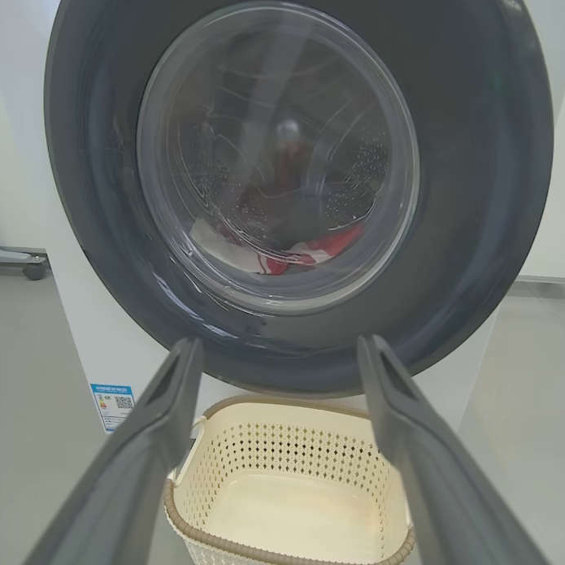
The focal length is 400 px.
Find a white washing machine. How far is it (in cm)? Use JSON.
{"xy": [297, 158], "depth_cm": 46.0}
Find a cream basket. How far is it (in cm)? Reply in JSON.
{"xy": [283, 497], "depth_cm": 58.2}
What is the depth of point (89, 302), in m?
0.53
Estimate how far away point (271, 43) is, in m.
0.39
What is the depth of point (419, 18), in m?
0.32
